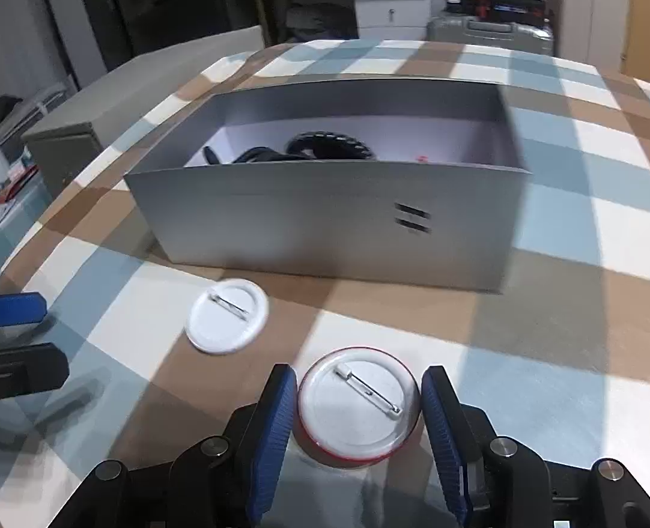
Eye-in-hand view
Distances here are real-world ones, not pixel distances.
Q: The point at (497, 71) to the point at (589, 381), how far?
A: It comes to 370 millimeters.
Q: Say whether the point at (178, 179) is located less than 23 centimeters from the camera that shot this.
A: yes
